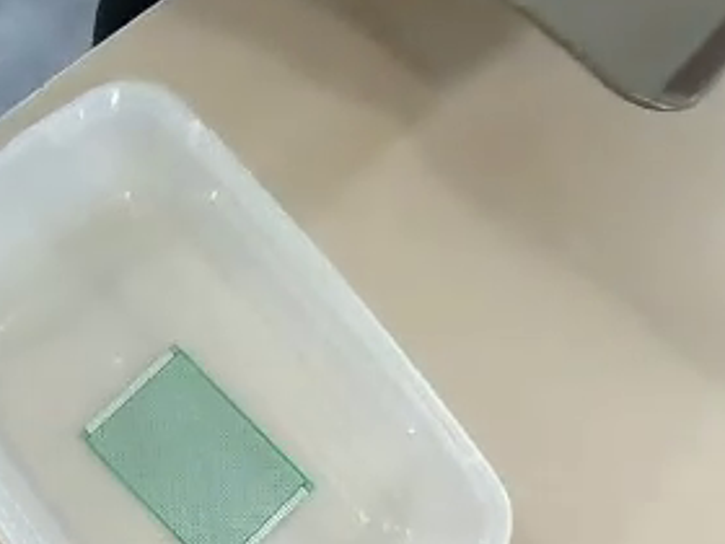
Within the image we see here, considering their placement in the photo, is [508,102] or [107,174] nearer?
[107,174]

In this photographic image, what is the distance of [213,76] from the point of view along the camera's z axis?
1.984ft

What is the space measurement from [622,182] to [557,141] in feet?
0.181

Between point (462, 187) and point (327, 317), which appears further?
point (462, 187)

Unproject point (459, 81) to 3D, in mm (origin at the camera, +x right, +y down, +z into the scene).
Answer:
(70, -132, 643)

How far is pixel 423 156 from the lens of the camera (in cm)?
62.0

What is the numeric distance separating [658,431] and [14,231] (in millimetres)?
429

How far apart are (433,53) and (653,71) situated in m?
0.224

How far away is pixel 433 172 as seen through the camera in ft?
2.029

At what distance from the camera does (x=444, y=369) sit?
0.581 meters

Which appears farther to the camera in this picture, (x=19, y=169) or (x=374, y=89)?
(x=374, y=89)

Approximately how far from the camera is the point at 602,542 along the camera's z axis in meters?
0.573

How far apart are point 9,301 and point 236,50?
0.743 feet

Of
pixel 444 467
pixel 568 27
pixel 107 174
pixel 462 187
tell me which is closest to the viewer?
pixel 568 27

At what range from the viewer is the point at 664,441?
0.602 metres

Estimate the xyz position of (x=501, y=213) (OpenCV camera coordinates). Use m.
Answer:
(0.093, -0.039, 0.621)

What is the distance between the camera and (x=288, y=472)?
539mm

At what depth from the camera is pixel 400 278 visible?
0.592m

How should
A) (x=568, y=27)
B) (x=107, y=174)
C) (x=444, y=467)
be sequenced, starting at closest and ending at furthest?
(x=568, y=27) < (x=444, y=467) < (x=107, y=174)

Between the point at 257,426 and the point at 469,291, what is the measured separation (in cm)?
16.2

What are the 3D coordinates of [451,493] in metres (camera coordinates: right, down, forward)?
(0.050, 0.118, 0.494)

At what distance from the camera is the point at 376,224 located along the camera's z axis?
1.965 ft

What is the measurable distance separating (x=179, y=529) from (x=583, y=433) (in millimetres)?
263
